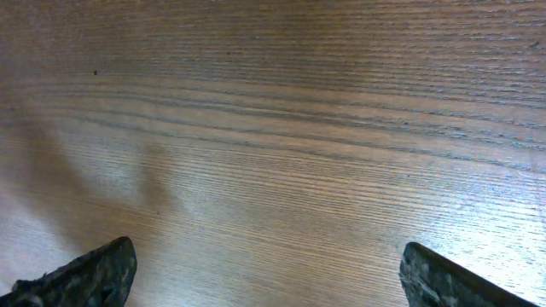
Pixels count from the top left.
### What depth would a depth sensor at the camera report for the surface at <201, 93>?
~16.7 centimetres

### Tell me the distance between the camera and the surface at <414, 229>.
~15.5 centimetres

### In this picture, how far from the camera is the surface at <196, 111>?
~17.3 centimetres

### The surface at <308, 227> is how far from the camera?
~17.6 centimetres

### Does the surface at <35, 78> sit beyond the 40 centimetres mark from the camera?
no

### Depth-wise, which is further back, the surface at <32, 141> or the surface at <163, 37>?
the surface at <32, 141>

